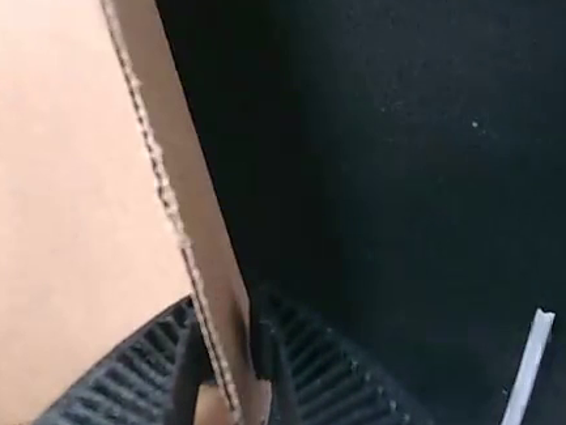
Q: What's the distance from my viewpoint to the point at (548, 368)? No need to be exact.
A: About 14 centimeters
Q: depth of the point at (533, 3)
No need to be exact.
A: About 13 centimeters
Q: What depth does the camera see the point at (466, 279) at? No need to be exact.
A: About 14 centimeters
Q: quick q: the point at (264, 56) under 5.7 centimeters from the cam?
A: Nope
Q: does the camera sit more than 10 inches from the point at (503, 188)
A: Nope
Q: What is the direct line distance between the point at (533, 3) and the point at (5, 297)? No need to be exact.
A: About 14 centimeters
